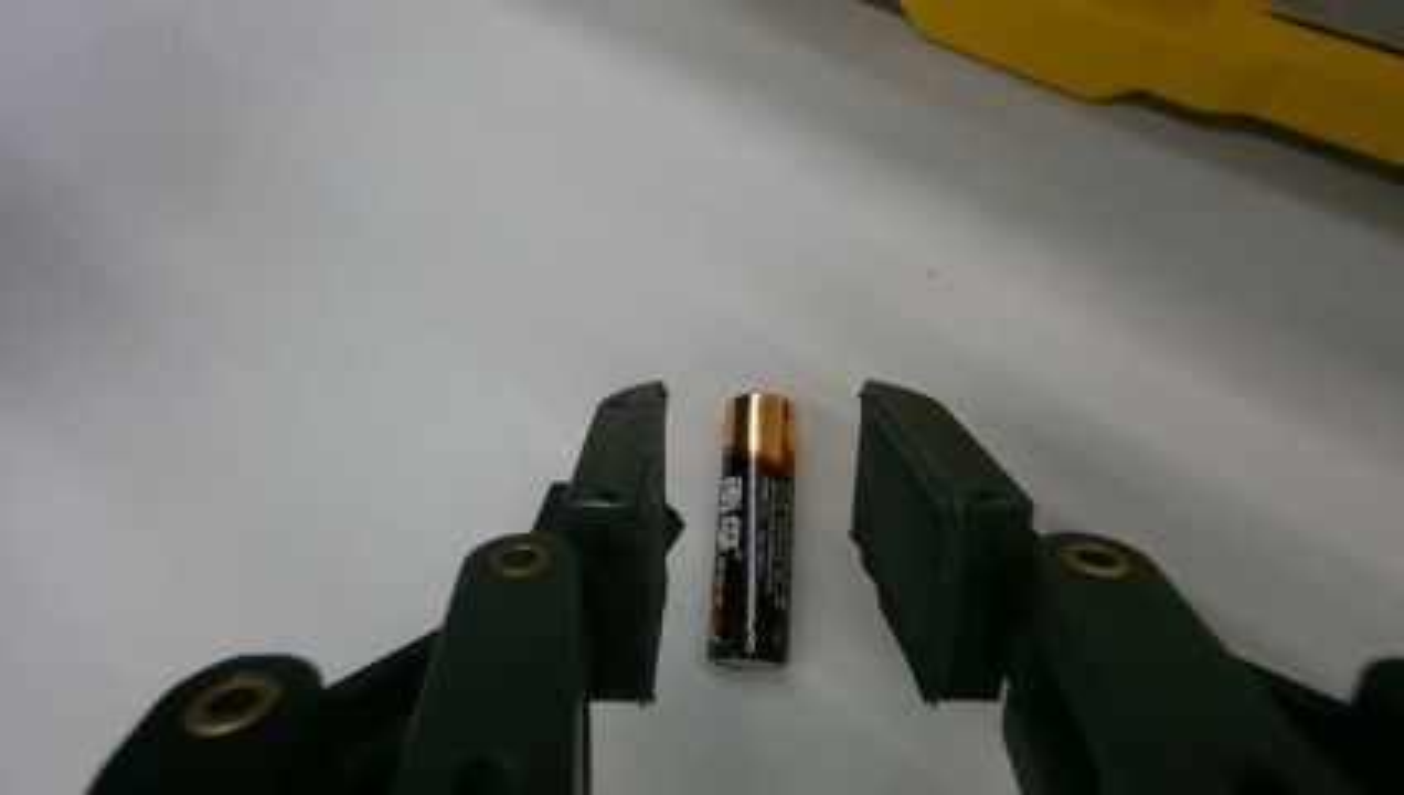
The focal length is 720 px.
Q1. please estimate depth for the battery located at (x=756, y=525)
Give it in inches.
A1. 5.1 inches

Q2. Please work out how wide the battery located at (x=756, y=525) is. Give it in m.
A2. 0.014 meters

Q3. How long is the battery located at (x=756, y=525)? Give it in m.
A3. 0.049 meters

